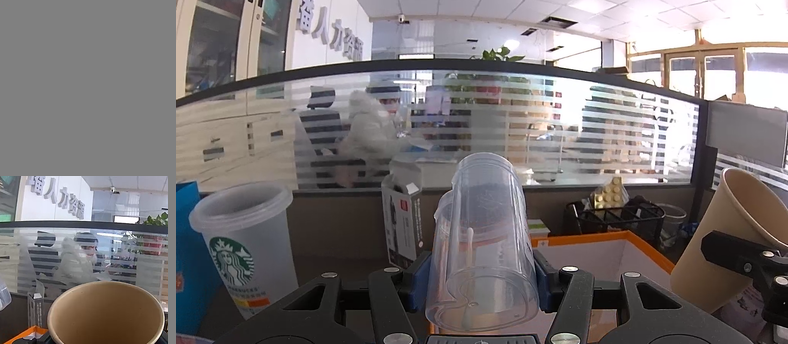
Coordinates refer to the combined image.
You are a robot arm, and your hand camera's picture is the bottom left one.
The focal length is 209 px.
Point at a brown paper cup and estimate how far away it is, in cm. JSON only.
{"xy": [105, 328], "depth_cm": 14.7}
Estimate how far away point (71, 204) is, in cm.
364.7
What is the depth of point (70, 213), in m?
3.661
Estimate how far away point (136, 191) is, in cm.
459.5
